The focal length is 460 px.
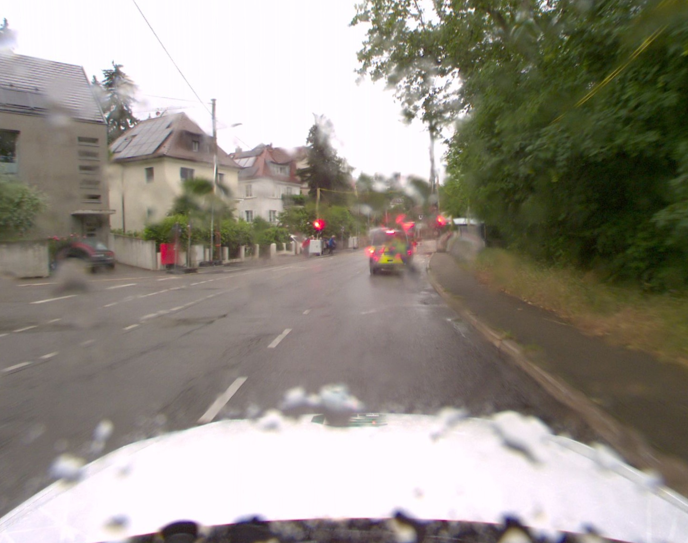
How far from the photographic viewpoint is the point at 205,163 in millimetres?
38763

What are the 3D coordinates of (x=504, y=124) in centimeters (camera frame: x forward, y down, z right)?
(911, -296, 324)

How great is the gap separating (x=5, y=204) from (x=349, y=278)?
1527 centimetres

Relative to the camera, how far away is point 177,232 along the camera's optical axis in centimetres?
2035

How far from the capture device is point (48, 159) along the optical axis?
81.1ft

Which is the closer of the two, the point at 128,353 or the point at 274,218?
the point at 128,353

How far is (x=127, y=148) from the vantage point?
37733mm

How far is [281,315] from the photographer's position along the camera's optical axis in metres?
9.65

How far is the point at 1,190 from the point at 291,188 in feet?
133

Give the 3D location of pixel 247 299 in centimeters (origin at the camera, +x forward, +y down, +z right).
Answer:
(1192, 69, -250)

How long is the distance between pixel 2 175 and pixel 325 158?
45526mm

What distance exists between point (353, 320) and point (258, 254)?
24.8m

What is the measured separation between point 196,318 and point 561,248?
9.25 m

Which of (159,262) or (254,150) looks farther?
(254,150)

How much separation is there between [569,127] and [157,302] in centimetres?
991

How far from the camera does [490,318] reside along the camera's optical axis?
317 inches

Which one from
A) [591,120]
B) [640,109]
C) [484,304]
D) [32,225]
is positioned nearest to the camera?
[640,109]

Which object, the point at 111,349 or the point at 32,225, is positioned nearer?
the point at 111,349

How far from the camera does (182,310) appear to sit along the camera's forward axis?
10.4 metres

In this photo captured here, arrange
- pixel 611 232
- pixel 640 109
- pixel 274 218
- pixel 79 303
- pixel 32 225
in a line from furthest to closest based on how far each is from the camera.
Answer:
pixel 274 218
pixel 32 225
pixel 79 303
pixel 611 232
pixel 640 109

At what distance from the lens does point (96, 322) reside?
30.2 feet

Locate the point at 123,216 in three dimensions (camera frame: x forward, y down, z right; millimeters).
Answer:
(37906, -4541, -18465)

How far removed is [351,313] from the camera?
31.6ft
